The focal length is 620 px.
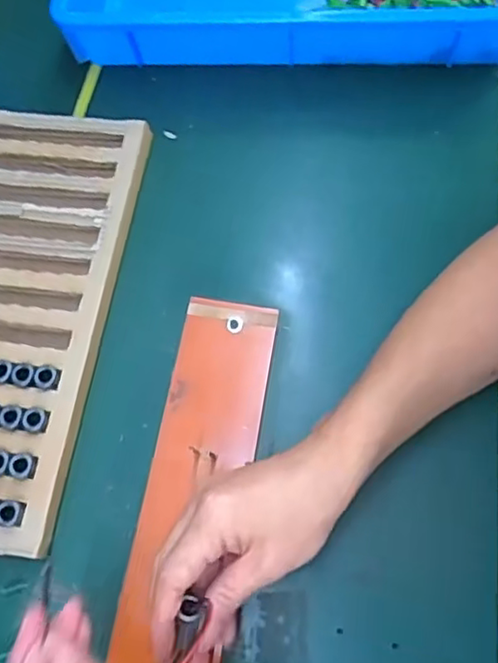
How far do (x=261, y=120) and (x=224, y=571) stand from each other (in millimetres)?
382

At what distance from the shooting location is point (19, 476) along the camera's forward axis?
17.59 inches

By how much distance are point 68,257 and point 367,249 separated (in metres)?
0.250

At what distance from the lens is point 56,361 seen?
1.557 ft

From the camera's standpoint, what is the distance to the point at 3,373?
0.467 m

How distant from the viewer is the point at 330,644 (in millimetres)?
433

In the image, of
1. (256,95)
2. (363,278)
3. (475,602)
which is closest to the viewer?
(475,602)

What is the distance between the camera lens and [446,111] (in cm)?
56.3

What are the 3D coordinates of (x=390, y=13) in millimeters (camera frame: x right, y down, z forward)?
(117, -265, 492)

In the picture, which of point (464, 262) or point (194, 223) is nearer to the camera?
point (464, 262)

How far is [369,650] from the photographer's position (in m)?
0.430

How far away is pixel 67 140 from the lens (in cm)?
53.9

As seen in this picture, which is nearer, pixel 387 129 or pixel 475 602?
pixel 475 602

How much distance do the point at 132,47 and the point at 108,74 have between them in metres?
0.050

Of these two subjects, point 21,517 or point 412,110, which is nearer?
point 21,517

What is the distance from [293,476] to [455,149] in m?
0.344

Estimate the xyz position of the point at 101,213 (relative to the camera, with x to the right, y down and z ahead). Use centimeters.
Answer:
(-12.4, -10.0, 51.4)

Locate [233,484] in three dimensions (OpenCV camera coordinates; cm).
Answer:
(-1.0, 8.9, 38.7)

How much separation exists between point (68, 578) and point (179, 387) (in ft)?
0.481

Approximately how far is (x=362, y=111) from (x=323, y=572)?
391mm

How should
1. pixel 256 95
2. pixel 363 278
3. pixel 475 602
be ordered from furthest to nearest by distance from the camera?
pixel 256 95, pixel 363 278, pixel 475 602

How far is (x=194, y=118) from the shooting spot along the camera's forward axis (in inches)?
22.15

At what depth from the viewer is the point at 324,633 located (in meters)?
0.435
